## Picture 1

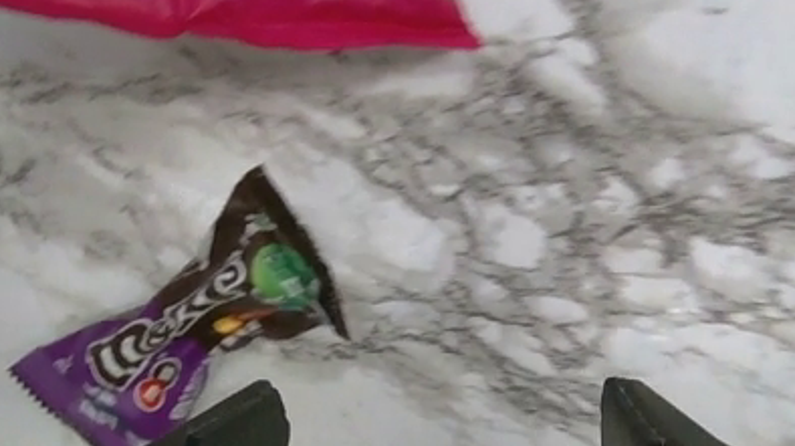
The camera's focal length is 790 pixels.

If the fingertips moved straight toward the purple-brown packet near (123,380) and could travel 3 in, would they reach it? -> no
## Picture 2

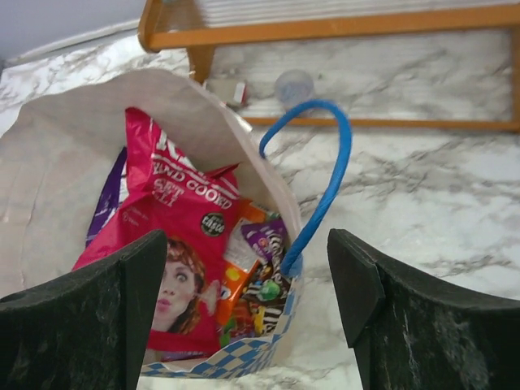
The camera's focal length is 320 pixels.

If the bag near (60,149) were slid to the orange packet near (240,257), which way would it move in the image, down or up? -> down
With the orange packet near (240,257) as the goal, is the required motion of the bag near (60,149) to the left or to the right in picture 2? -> right
